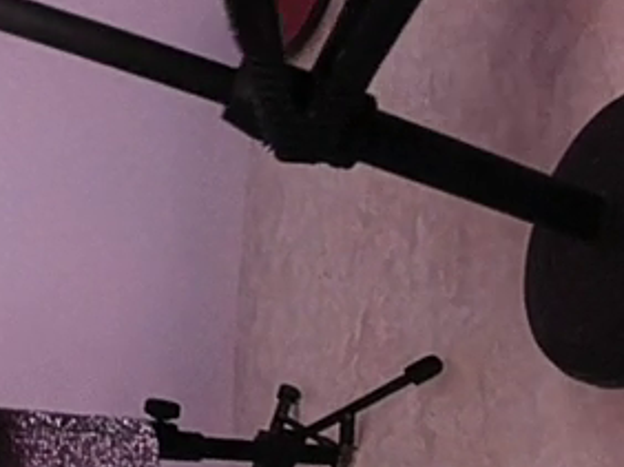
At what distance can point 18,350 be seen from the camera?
2.095ft

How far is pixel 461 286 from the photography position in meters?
0.47

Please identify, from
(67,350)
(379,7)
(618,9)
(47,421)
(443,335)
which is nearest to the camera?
(379,7)

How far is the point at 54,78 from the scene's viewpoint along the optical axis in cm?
70.9

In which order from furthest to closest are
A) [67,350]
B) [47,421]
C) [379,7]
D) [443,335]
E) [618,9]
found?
[67,350] > [443,335] > [618,9] > [47,421] > [379,7]

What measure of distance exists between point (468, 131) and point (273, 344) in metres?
0.28

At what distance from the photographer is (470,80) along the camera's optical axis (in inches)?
19.81

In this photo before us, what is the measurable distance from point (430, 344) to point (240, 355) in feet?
0.95

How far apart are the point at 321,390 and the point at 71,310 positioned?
23.8 cm

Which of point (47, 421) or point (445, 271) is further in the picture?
point (445, 271)

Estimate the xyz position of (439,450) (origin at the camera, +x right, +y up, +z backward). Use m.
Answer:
(0.075, -0.133, -0.463)

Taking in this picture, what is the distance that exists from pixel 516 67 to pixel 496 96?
2.3cm

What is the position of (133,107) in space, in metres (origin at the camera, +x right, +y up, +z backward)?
(-0.175, 0.120, -0.746)

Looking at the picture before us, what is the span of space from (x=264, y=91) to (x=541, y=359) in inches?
9.93

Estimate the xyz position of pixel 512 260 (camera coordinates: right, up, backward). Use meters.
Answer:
(0.114, -0.015, -0.438)

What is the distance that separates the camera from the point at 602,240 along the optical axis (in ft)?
0.90

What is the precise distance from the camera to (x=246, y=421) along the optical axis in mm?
696

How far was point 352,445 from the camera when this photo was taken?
51.7 centimetres

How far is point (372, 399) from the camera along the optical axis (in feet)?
1.58

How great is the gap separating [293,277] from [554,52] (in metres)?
0.31

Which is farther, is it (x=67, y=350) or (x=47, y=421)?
(x=67, y=350)

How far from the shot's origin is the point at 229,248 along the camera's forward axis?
2.506 ft

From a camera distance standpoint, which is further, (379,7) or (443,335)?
(443,335)
